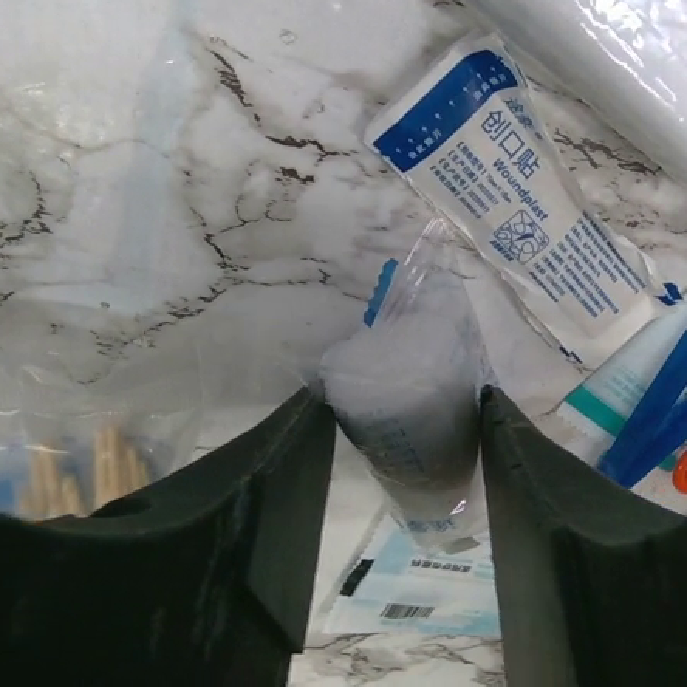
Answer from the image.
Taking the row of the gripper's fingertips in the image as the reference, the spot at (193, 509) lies below it.
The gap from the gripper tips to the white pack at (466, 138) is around 6.4 centimetres.
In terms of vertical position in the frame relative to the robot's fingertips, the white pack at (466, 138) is further up.
